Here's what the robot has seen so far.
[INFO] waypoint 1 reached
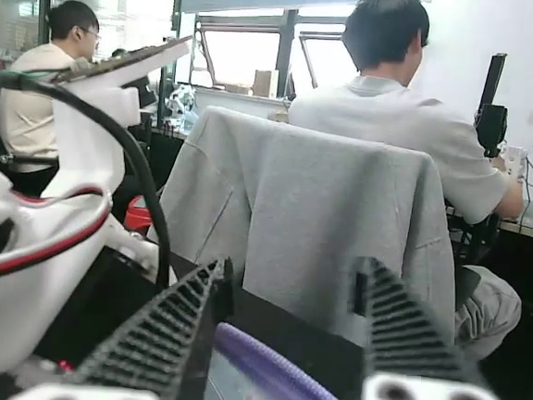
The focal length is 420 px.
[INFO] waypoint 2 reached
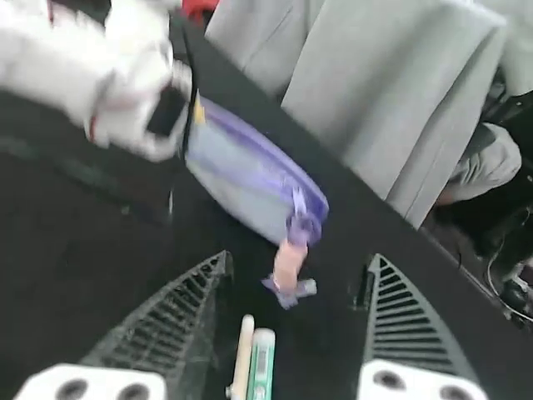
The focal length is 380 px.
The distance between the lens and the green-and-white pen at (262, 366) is 316 millimetres.
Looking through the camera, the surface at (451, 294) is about 432 millimetres away.
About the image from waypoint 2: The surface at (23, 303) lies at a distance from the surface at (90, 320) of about 54 millimetres.
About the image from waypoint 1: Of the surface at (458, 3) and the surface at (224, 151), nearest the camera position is the surface at (224, 151).
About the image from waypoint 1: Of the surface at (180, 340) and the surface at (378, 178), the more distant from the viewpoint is the surface at (378, 178).
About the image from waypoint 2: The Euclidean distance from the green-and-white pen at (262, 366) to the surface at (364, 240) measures 202 millimetres.
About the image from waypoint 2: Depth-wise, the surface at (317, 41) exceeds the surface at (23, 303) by 371 millimetres.
